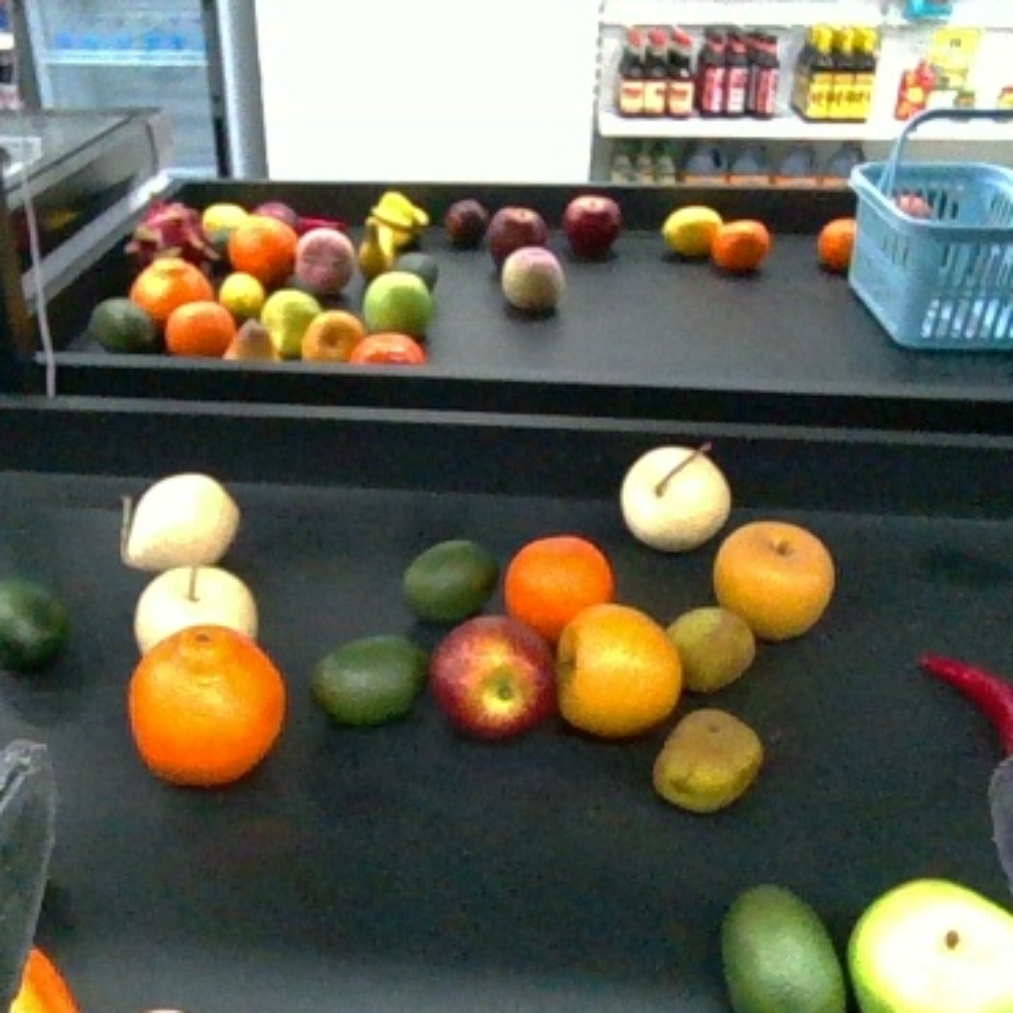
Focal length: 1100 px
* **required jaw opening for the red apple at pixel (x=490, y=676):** 8.1 centimeters
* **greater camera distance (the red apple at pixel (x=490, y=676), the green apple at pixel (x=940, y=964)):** The red apple
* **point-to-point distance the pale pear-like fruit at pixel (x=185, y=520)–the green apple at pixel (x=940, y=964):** 59.8 centimeters
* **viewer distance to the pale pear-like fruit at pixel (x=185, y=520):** 86.4 centimeters
